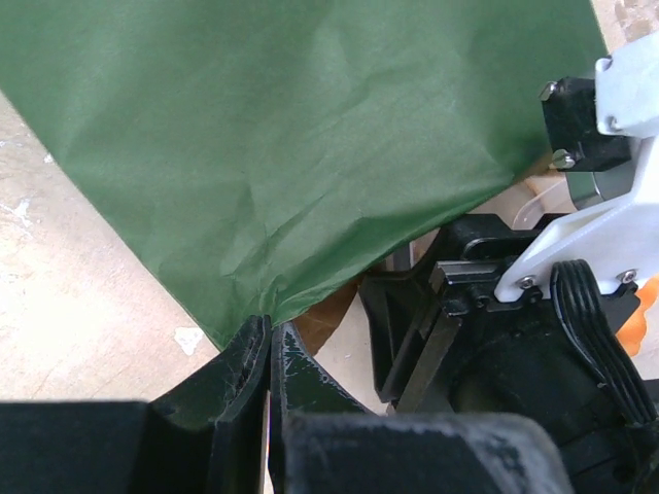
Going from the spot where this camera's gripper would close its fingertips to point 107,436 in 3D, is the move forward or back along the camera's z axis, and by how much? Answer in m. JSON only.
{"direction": "back", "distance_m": 0.116}

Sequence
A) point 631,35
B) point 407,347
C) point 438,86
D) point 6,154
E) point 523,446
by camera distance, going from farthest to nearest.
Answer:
1. point 631,35
2. point 6,154
3. point 438,86
4. point 407,347
5. point 523,446

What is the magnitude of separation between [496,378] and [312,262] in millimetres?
88

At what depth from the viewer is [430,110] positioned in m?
0.213

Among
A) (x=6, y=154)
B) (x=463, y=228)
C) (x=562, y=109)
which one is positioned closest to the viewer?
(x=562, y=109)

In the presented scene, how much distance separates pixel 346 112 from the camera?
0.698 feet

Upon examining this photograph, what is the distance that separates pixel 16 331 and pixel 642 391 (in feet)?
0.970

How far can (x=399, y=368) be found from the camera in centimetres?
19.7

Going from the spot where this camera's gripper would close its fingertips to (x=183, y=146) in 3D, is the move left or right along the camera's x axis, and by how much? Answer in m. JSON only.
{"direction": "left", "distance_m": 0.057}

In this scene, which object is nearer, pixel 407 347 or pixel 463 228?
pixel 463 228

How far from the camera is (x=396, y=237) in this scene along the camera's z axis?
20.2 cm

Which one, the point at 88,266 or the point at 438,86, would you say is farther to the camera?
the point at 88,266

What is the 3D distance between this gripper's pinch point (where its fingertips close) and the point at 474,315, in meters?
0.068

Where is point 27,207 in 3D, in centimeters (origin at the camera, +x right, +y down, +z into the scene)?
(-17.7, -2.3, 24.4)

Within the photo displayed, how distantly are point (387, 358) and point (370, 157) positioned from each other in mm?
98

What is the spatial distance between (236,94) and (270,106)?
0.019 meters

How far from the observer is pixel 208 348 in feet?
0.863

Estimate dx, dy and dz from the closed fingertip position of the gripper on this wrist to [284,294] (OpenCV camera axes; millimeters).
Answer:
(-1, -4, 48)

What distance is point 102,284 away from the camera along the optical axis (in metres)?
0.252

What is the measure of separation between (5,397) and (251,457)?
23.7 cm

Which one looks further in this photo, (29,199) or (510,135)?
(29,199)

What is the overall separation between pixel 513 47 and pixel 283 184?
0.131 m

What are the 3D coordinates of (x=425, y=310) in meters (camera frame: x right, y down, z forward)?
(0.038, 0.025, 0.180)

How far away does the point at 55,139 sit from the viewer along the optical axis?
23.5cm

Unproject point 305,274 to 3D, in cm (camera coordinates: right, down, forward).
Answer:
(-1.1, 1.2, 19.8)

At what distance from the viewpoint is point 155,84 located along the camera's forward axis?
22.5 centimetres

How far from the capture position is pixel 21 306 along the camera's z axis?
0.802 feet
